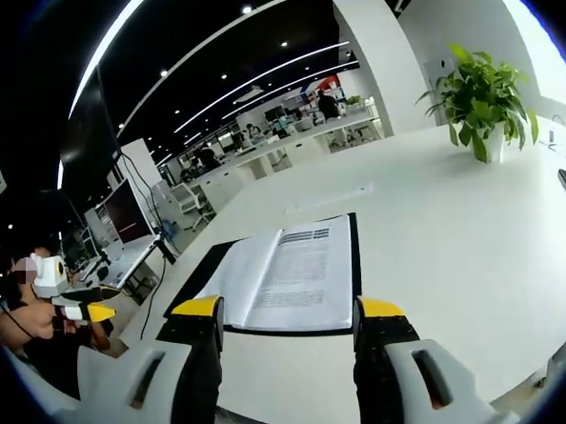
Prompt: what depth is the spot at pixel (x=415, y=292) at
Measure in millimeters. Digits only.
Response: 232

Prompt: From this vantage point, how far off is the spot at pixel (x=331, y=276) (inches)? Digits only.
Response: 13.0

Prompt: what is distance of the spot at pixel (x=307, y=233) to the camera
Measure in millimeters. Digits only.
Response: 481

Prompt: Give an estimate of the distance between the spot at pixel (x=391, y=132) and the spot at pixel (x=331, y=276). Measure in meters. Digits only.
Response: 2.811

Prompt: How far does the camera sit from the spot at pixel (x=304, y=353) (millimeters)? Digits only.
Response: 229

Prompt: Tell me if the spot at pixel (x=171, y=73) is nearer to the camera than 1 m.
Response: no

